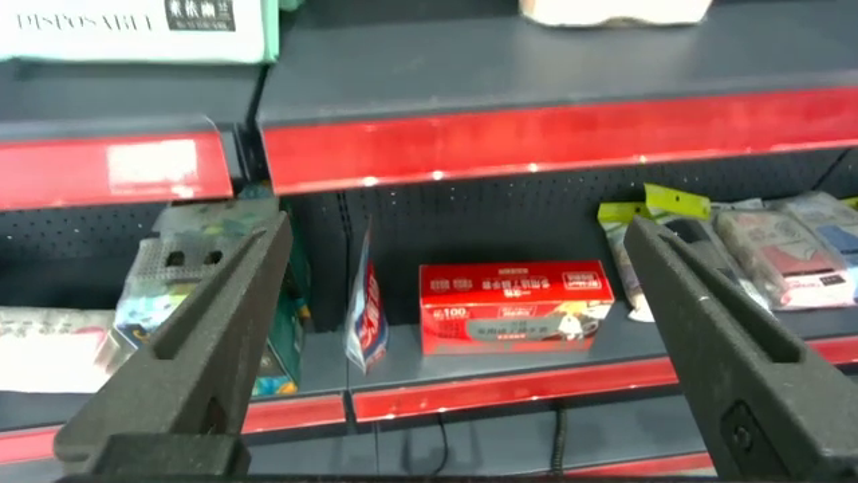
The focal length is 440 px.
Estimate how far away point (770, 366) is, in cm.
7.8
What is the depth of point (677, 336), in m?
0.103
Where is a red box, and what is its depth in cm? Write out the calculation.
Location: (518, 306)
Edges: (419, 310), (611, 304)
Size in pixels = √((611 - 419)² + (310 - 304)²) = 192 px
Physical size ≈ 23.7 cm
Depth = focal length × physical size / size in pixels = 440 × 23.7 / 192 = 54.3 cm
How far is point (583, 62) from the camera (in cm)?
31.6
